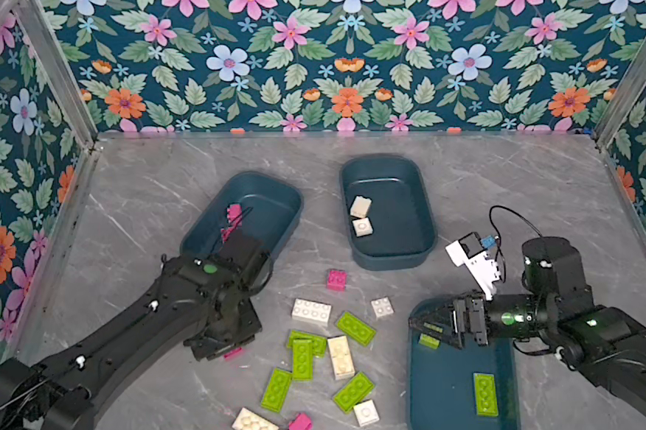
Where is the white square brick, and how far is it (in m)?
(360, 205), 1.080 m
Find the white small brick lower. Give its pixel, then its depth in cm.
(366, 413), 84.0 cm
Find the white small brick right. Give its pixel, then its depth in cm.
(382, 308), 94.8 cm
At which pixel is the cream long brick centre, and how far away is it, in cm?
(341, 356), 89.7 cm
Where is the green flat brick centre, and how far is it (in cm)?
(319, 344), 91.2 cm
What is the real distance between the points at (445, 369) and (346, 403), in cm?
16.7
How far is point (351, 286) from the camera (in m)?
0.988
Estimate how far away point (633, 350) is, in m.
0.567
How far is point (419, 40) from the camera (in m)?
1.075
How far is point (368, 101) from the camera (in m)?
1.192
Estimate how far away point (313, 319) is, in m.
0.934
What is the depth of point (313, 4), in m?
1.013
